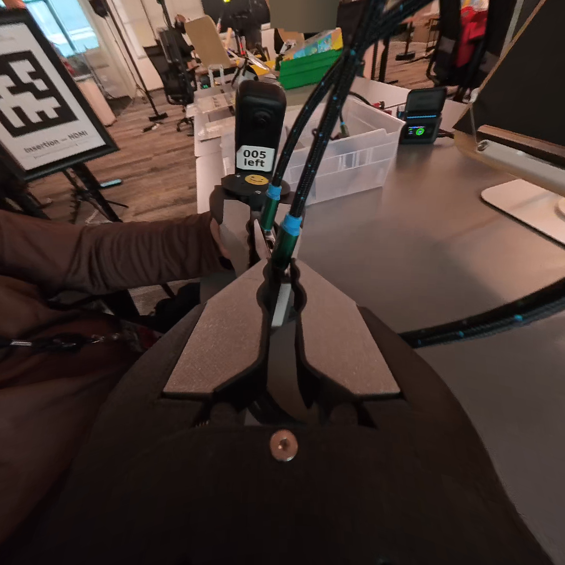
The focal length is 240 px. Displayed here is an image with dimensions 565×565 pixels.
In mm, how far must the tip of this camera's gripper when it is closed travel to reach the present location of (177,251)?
250

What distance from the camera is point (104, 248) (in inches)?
14.43

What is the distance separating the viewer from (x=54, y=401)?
0.25 m

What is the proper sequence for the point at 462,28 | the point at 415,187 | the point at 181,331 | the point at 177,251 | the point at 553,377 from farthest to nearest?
the point at 462,28 → the point at 415,187 → the point at 177,251 → the point at 553,377 → the point at 181,331

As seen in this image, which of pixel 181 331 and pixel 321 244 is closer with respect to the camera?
pixel 181 331

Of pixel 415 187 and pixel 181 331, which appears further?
pixel 415 187

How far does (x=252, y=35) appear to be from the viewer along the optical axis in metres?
4.33

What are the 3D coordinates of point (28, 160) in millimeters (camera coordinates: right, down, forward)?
(-640, -309, 599)

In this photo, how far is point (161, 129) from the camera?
4067mm

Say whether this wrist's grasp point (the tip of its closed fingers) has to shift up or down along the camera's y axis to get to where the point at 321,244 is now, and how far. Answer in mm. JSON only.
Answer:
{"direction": "up", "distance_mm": 43}

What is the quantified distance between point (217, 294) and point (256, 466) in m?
0.07

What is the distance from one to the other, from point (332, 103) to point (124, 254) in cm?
38.1

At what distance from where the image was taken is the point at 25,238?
326 millimetres

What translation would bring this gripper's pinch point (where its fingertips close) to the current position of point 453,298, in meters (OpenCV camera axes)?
(0.193, 0.032, 0.114)

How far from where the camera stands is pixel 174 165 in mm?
2836

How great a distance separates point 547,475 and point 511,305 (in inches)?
7.77

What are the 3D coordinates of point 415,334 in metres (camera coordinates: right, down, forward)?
(0.053, 0.021, 0.095)

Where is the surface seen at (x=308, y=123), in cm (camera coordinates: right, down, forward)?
(5.7, -34.2, 51.0)

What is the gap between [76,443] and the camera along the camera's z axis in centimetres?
24.6

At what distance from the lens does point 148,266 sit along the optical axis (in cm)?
36.8

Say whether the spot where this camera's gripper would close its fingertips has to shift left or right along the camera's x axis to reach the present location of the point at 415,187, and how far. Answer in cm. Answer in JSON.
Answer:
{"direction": "right", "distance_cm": 24.0}

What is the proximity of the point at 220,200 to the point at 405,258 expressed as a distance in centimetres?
24.5

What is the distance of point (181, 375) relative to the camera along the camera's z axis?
0.223ft

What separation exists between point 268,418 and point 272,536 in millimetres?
194

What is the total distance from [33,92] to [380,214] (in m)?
0.87

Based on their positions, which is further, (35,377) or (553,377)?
(35,377)

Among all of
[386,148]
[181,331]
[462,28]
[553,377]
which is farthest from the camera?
[462,28]
